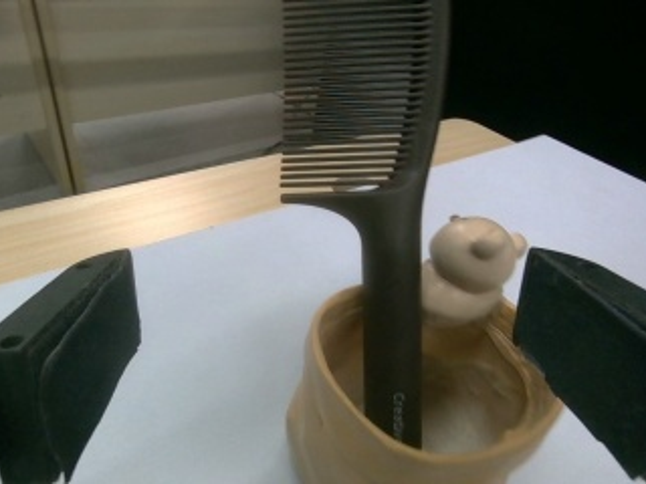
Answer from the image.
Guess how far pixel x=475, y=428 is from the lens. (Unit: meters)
0.179 m
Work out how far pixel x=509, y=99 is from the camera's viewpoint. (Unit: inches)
44.7 in
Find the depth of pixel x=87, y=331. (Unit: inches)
2.8 in
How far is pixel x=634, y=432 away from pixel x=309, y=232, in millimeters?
231 mm
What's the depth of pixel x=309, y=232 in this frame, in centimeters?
29.2 cm
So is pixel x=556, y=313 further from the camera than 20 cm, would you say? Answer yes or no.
no
